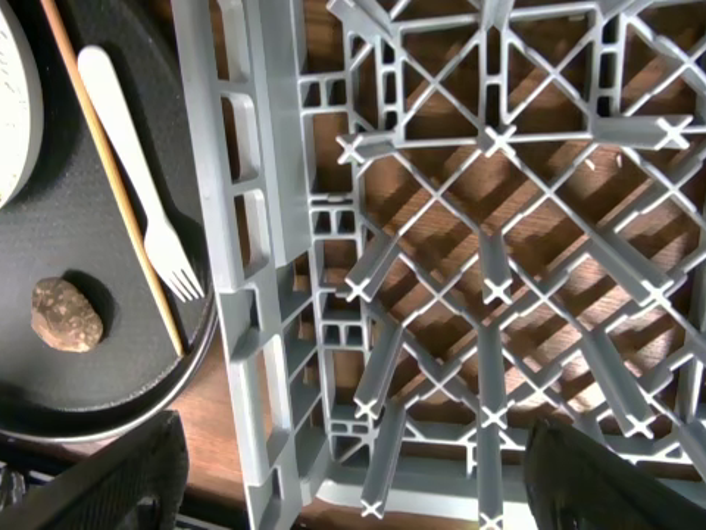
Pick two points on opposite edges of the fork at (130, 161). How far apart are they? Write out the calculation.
True span ≈ 16.4 cm
Opposite edges: (84, 47), (186, 301)
Span in pixels = √((186 − 84)² + (301 − 47)²) = 274 px
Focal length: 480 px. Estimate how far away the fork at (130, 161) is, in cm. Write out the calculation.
Distance = focal length × true span / span in pixels = 480 × 16.4 / 274 = 28.7 cm
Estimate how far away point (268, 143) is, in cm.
21.7
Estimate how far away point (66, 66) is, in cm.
28.5
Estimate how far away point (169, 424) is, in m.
0.088
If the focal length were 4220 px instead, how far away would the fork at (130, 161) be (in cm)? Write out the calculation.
Distance = focal length × true span / span in pixels = 4220 × 16.4 / 274 = 252.6 cm
